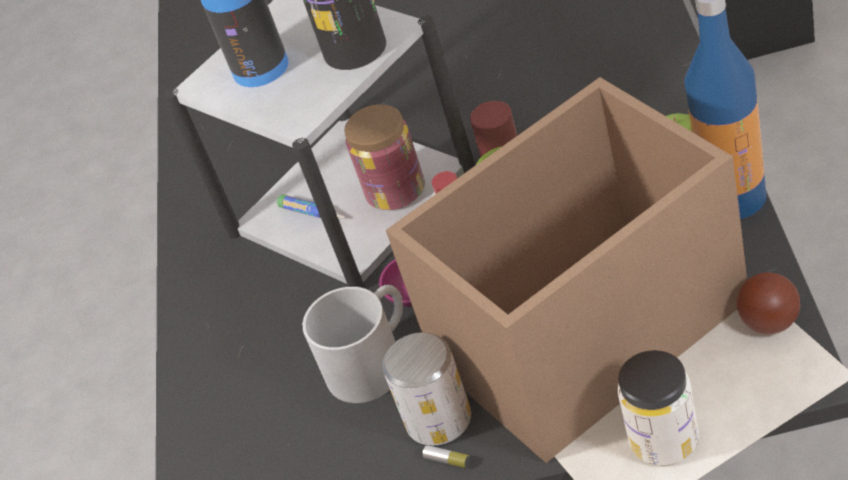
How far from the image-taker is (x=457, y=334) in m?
1.546

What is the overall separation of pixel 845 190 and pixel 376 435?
1504mm

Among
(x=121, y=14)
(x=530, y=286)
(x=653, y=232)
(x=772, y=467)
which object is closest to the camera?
(x=653, y=232)

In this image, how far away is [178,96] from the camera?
1747 millimetres

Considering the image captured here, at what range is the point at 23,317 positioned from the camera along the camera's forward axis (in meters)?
3.123

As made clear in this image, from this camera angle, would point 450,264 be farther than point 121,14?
No

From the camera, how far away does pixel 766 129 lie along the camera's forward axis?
2998mm

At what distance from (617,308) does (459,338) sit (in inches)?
6.65

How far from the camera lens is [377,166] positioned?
180.3 cm

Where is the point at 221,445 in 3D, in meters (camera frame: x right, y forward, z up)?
(-0.229, 1.678, -0.232)

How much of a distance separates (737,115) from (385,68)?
1.313 feet

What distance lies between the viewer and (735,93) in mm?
1603

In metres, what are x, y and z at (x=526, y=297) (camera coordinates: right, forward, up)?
(0.118, 1.716, -0.066)

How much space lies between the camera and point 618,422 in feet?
5.160

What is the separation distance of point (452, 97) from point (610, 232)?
0.254 meters

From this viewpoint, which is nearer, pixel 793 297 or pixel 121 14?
pixel 793 297

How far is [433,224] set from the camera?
1.559 m
